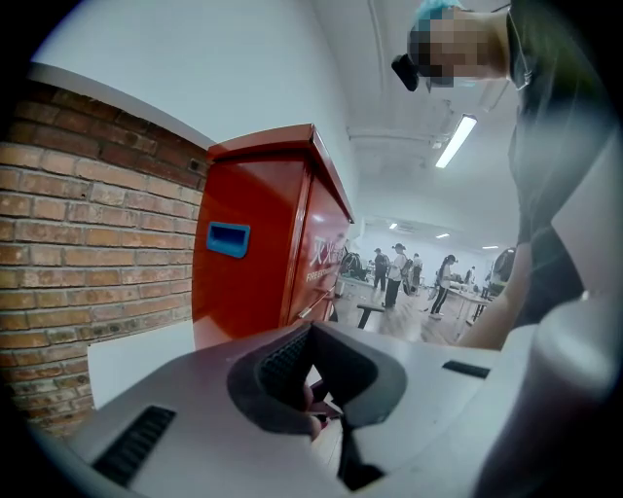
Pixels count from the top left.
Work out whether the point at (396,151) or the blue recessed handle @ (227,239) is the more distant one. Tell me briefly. It would be the point at (396,151).
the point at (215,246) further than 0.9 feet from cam no
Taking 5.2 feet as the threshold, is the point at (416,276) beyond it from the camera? yes
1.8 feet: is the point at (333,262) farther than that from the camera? no
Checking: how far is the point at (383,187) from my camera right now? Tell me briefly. Roughly 9.8 feet.
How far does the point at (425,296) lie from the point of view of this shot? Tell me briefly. 10.2 feet from the camera.
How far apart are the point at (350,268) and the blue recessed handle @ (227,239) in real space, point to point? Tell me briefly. Roughly 8.2 feet in a straight line.
